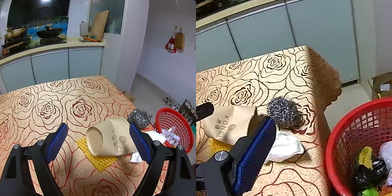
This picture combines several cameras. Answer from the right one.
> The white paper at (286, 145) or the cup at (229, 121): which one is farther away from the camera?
The cup
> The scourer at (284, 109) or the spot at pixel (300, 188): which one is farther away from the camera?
The scourer at (284, 109)
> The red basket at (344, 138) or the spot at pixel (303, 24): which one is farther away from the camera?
The spot at pixel (303, 24)
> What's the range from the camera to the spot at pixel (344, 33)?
About 1078 millimetres
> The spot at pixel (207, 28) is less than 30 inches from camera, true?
No
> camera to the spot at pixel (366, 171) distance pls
About 302 millimetres
